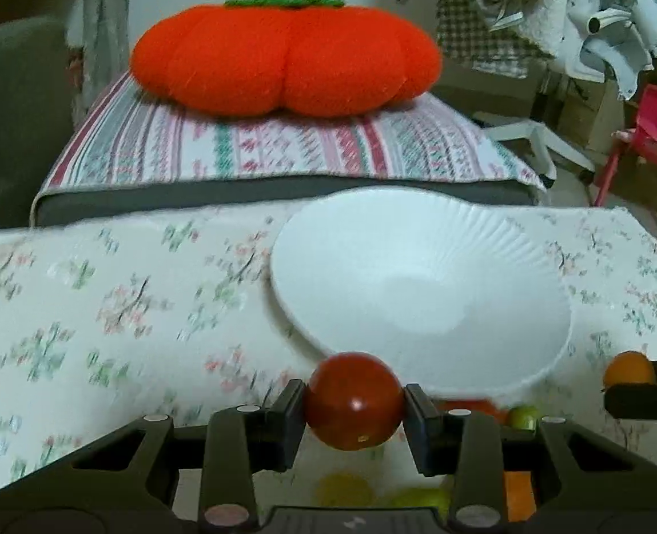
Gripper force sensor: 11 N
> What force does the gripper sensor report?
11 N
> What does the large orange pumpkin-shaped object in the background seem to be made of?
Soft, fuzzy fabric
> Compare the depth of the red tomato at <355, 401> and the empty white plate at <509, 269>; which is closer to the camera?
the red tomato
> Distance of the point at <628, 369> from the lens?
~175 mm
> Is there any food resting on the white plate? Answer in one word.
No
> Range to the point at <283, 83>?
~369 mm
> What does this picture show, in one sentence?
A gripper holds a small red tomato in front of an empty white plate on a floral cloth, with a plush orange pumpkin-like cushion behind.
